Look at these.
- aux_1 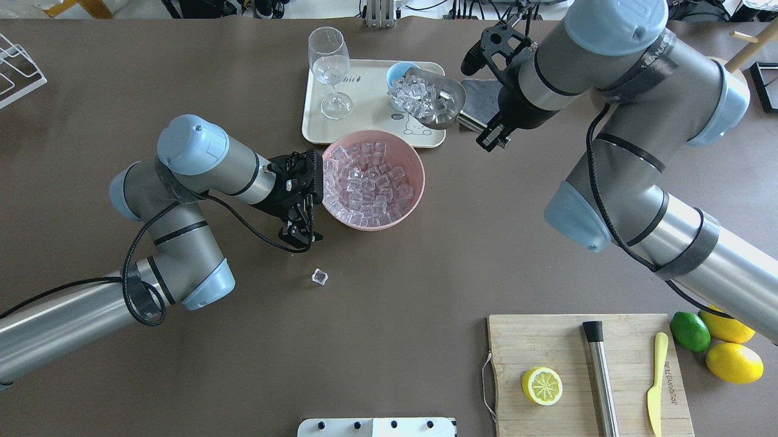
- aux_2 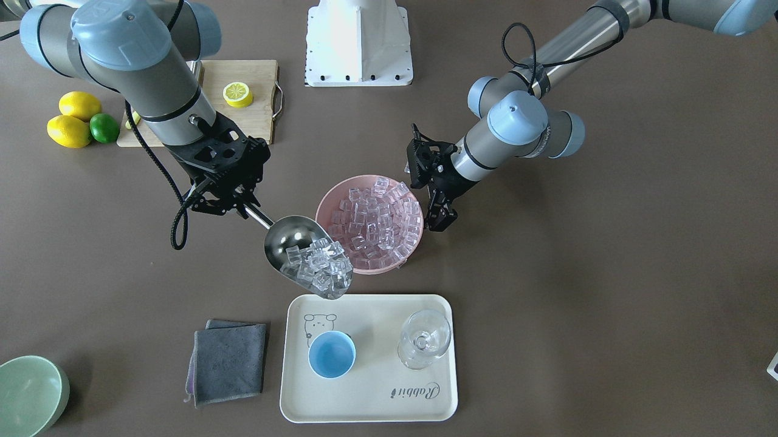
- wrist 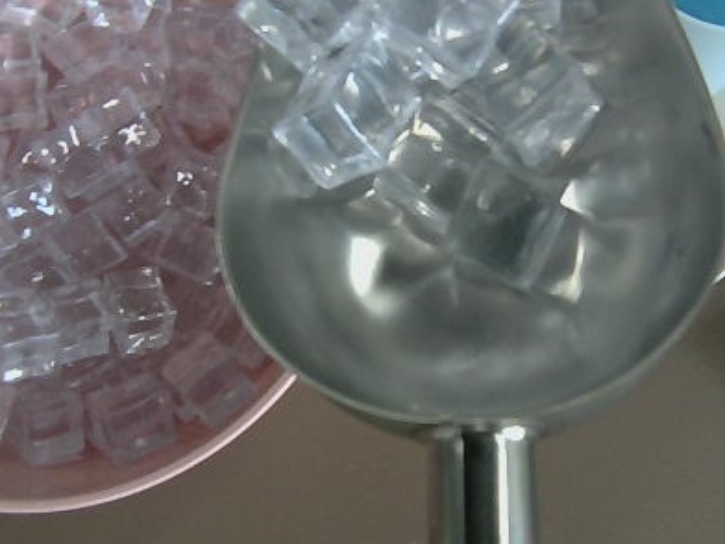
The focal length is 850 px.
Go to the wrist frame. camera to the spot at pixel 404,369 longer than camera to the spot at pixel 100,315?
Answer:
No
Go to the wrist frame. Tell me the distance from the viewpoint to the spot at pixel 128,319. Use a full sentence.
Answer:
Seen from the camera, the spot at pixel 128,319 lies at a depth of 315 millimeters.
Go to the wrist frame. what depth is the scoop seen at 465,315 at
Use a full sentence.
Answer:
The range from the camera to the scoop seen at 465,315 is 148 millimeters.
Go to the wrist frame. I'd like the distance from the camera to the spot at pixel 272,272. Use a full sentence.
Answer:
From the look of it, the spot at pixel 272,272 is 156 millimeters from the camera.
